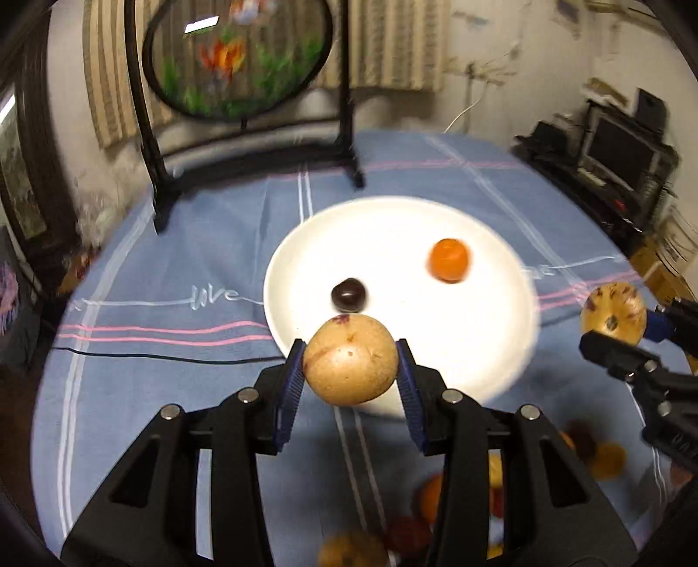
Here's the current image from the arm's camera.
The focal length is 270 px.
> Which one is more distant from the lens: the surface at x=305, y=154 or the surface at x=342, y=82?
The surface at x=305, y=154.
> If I'm looking through this camera, how far away is the surface at x=456, y=206?
14.3 inches.
> I need to know: is the surface at x=347, y=108 nearer the camera than the surface at x=516, y=307 is?
No.
> please estimate depth for the surface at x=340, y=185
16.8 inches.
> What depth would a depth sensor at the camera report for the surface at x=167, y=213?
14.6 inches.
